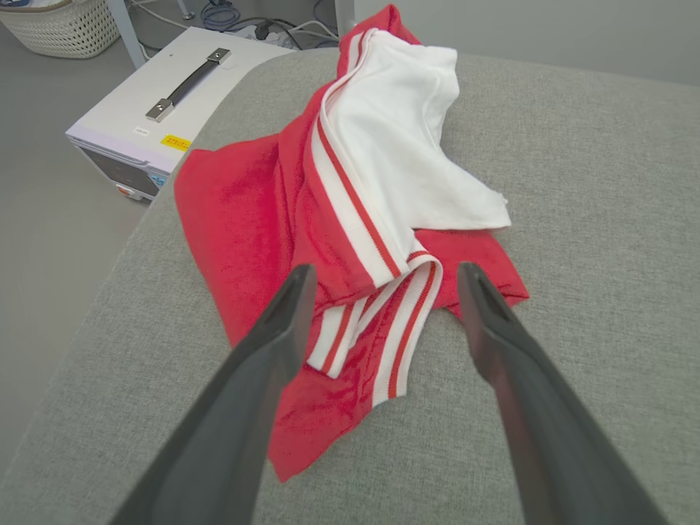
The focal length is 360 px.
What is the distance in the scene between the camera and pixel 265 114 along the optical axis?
0.29 m

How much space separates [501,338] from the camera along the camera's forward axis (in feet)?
0.25

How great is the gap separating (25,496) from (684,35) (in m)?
0.76

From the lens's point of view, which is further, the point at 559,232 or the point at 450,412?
the point at 559,232

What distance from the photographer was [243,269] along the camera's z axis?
15.9 centimetres

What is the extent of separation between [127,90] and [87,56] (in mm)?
565

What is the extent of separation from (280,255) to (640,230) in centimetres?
20.6

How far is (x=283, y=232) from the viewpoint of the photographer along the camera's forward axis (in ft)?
0.54

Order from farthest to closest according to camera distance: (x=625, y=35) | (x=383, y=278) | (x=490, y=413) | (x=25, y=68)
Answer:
(x=25, y=68)
(x=625, y=35)
(x=490, y=413)
(x=383, y=278)

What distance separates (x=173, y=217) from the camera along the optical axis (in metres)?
0.26

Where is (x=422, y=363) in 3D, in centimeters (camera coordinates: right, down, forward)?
(3.7, 5.1, 17.8)

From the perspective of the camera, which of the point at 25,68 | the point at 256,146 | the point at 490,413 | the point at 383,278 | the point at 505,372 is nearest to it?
the point at 505,372

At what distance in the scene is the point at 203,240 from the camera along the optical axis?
0.17 meters

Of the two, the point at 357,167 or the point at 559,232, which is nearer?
the point at 357,167

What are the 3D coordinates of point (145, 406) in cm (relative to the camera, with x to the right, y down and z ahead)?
(-10.7, 7.5, 19.1)

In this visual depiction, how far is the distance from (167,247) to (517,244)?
0.729ft

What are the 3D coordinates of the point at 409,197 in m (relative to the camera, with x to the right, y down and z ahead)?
(0.029, -0.032, 0.171)

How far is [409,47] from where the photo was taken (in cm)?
18.6

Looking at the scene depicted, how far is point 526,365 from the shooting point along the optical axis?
0.07 meters

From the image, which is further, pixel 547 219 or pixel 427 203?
pixel 547 219

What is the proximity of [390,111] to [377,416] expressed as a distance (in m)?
0.14

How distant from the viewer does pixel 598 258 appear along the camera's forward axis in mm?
191

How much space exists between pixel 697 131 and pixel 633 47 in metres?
0.31
